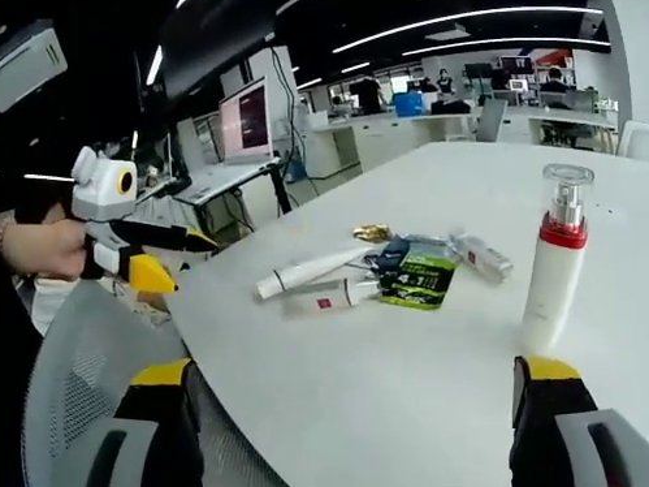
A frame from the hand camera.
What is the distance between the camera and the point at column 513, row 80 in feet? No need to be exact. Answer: 11 feet
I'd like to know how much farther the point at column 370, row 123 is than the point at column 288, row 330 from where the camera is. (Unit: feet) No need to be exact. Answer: 8 feet
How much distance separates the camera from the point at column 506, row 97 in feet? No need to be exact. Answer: 10 feet
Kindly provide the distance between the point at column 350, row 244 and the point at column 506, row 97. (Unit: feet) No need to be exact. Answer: 14 feet
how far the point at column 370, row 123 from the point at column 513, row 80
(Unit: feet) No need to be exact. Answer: 10 feet
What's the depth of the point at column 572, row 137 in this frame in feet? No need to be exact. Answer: 7 feet
